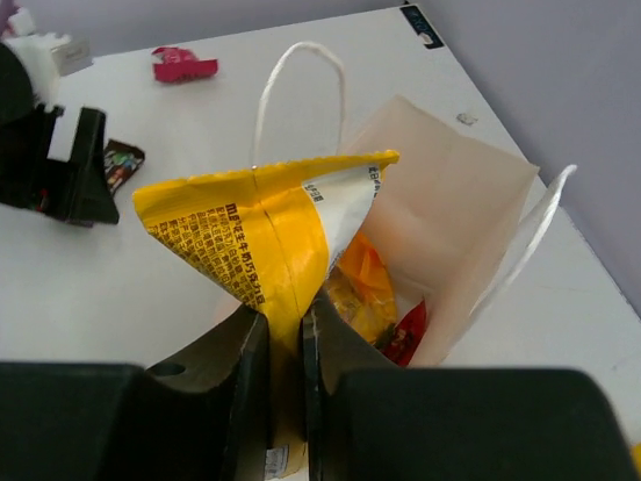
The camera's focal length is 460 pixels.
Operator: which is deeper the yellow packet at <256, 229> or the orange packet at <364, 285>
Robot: The orange packet.
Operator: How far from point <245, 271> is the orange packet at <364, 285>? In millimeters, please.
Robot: Approx. 329 mm.
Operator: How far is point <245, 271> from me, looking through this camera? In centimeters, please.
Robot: Approx. 11 cm.
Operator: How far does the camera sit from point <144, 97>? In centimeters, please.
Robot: Approx. 64 cm.
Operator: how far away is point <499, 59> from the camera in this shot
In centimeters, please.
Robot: Approx. 67 cm.
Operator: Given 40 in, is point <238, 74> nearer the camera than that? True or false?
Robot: True.
